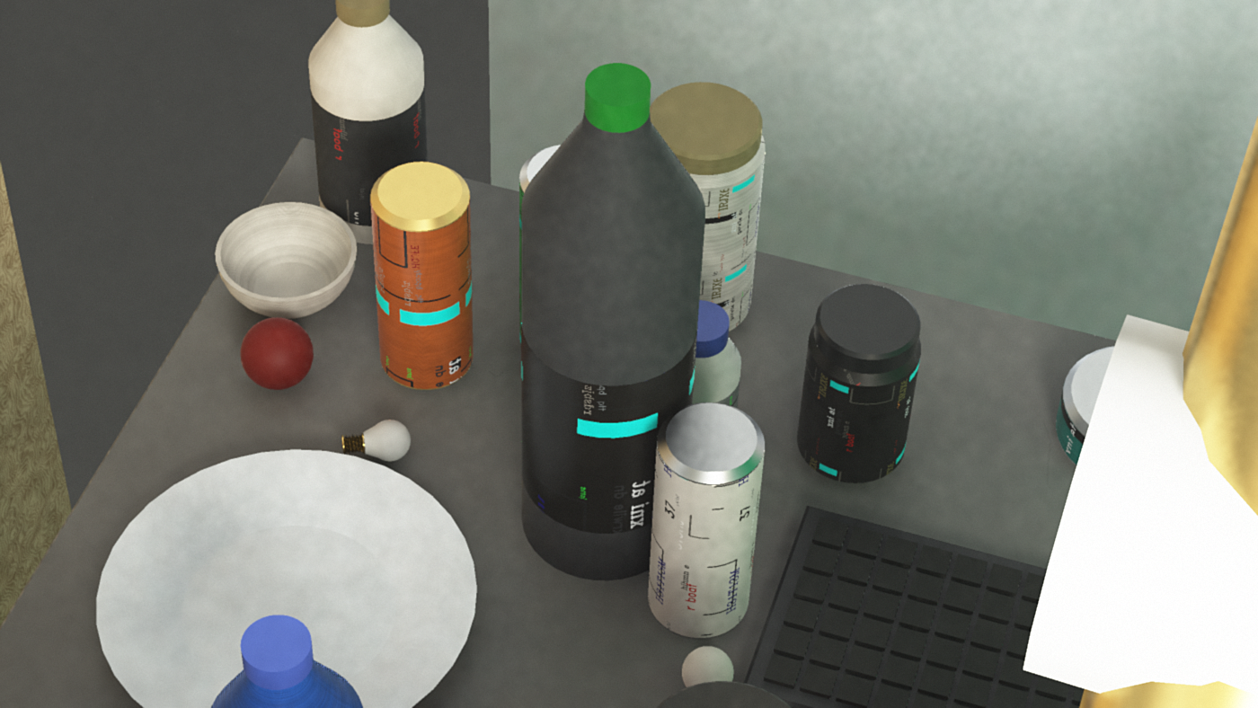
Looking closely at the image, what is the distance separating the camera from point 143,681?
129.4 centimetres

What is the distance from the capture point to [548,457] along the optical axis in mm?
1309

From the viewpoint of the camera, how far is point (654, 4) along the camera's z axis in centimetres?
190.8

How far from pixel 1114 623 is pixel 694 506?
652mm

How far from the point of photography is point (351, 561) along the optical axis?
1.364 meters

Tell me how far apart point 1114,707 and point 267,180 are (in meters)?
2.219

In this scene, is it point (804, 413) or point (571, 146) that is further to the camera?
point (804, 413)

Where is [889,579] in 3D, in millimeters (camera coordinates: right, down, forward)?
(137, 118, 1350)

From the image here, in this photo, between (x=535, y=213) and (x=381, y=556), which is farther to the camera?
(x=381, y=556)

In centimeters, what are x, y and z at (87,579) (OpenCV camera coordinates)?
(-28.6, 11.9, 135.6)

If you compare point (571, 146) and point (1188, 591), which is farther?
point (571, 146)

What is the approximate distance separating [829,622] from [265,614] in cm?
29.4

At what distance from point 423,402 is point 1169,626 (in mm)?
876

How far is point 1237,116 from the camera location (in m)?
1.810

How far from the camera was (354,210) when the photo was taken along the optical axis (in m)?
1.513

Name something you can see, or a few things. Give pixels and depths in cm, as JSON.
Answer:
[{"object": "bottle", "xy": [365, 108], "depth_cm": 145.2}, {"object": "can", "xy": [704, 518], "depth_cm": 126.4}]

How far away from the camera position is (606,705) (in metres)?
1.311

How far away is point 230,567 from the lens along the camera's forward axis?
1359mm
